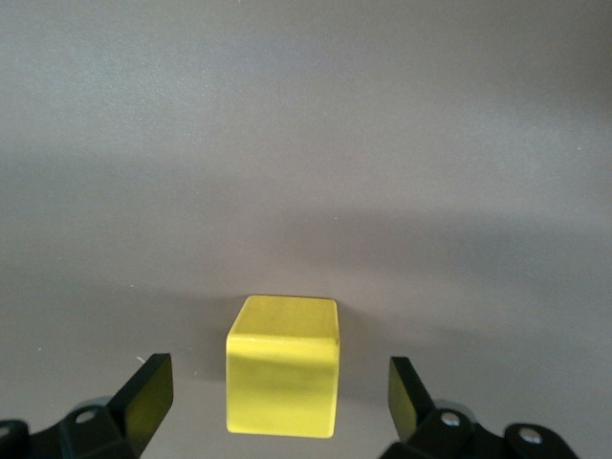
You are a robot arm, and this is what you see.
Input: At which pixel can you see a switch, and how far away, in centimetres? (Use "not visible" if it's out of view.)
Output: not visible
